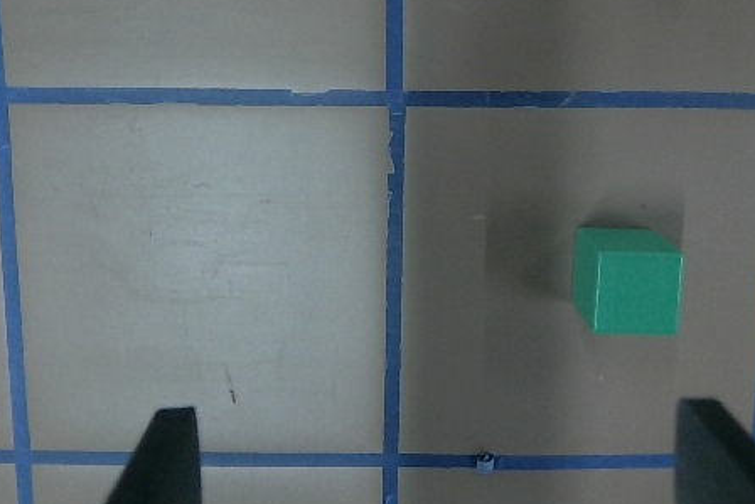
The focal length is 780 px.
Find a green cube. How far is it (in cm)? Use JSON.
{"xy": [629, 270], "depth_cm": 43.7}
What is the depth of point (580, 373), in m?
0.501
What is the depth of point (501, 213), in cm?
48.2
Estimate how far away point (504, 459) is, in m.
0.510
